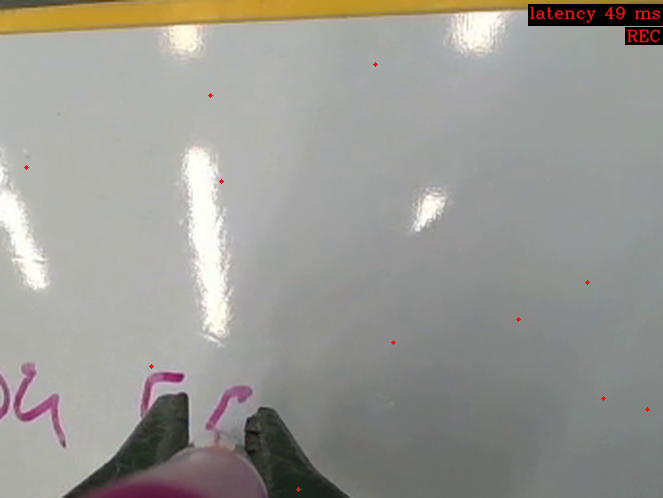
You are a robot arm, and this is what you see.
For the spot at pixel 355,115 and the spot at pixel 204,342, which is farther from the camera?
The spot at pixel 204,342.
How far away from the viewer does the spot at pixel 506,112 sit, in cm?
~14.7 centimetres.
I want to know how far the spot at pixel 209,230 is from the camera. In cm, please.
~17.4 centimetres.
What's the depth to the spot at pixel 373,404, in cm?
~16.9 centimetres.
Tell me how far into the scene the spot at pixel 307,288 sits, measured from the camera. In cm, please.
~16.8 centimetres.
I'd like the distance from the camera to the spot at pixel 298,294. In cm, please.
~16.9 centimetres.
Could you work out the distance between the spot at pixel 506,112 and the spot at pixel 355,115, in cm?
~2.9 centimetres.
